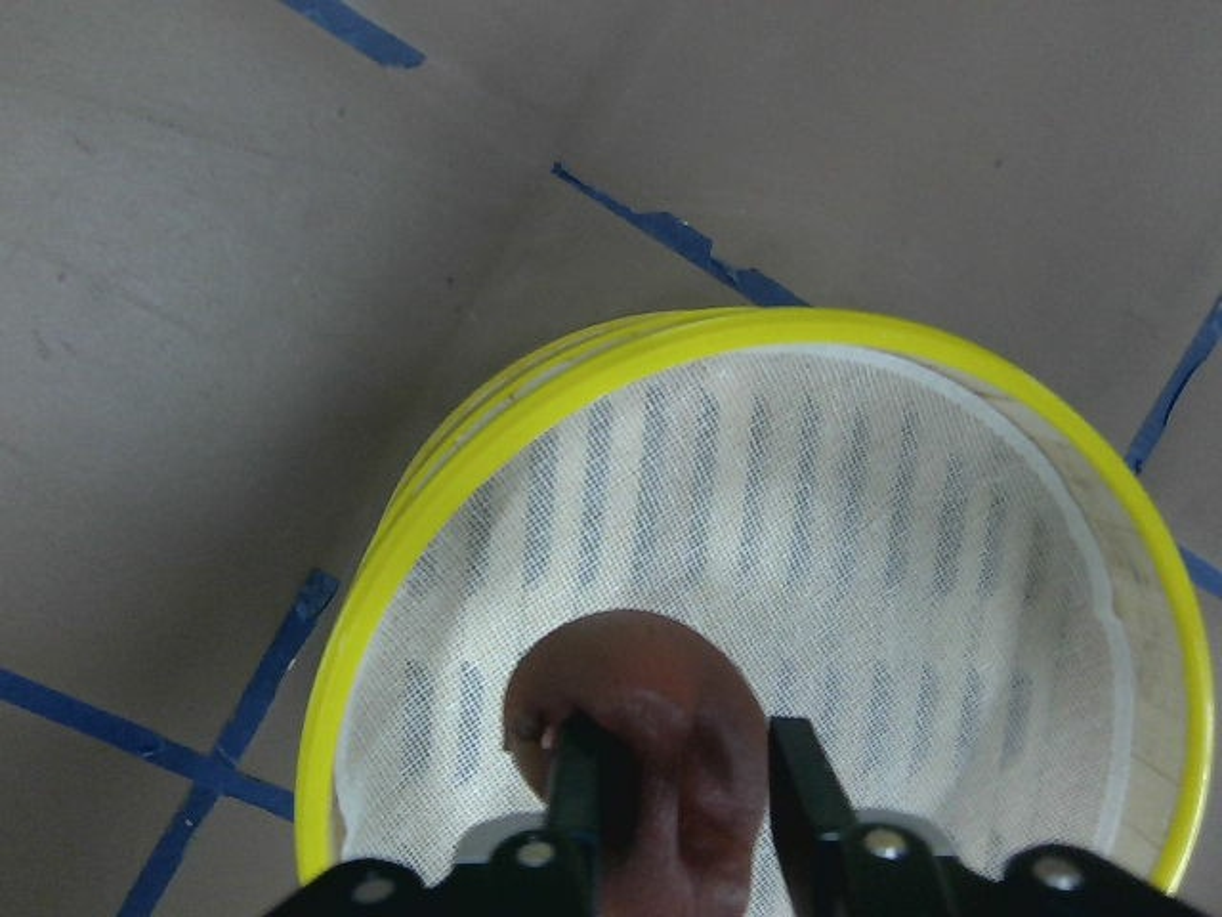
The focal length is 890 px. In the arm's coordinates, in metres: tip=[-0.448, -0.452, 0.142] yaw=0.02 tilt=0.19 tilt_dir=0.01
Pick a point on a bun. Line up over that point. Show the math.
Bun: at (631, 690)
Spot straight below the gripper: (684, 779)
Offset right in the picture ≈ -0.010 m
Offset up in the picture ≈ 0.018 m
Picture right, in the arm's axes = (cos(yaw), sin(yaw)) = (cos(0.02), sin(0.02)) = (1.000, 0.020)
Picture up, in the arm's axes = (-sin(yaw), cos(yaw)) = (-0.020, 1.000)
Move = offset right × picture right + offset up × picture up = -0.010 × (1.000, 0.020) + 0.018 × (-0.020, 1.000) = (-0.010, 0.018) m
Goal = tip + move = (-0.448, -0.452) + (-0.010, 0.018) = (-0.458, -0.434) m
Distance to move = √((-0.010)² + 0.018²) = 0.021 m
Lined up to begin with (within 0.02 m)? 0.021 ≥ 0.02, so no
